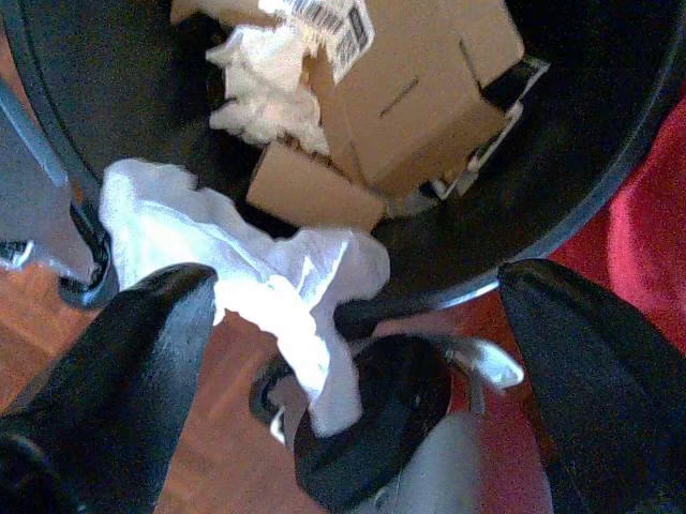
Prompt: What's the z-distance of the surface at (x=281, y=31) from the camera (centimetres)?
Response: That's 31.2 centimetres.

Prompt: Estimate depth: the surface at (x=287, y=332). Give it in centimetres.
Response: 18.2 centimetres from the camera.

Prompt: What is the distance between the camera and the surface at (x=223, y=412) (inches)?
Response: 27.0 inches from the camera.

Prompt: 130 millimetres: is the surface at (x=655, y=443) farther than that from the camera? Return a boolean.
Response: false

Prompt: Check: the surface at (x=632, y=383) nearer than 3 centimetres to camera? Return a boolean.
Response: false

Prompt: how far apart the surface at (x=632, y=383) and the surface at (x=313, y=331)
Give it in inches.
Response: About 5.2 inches.

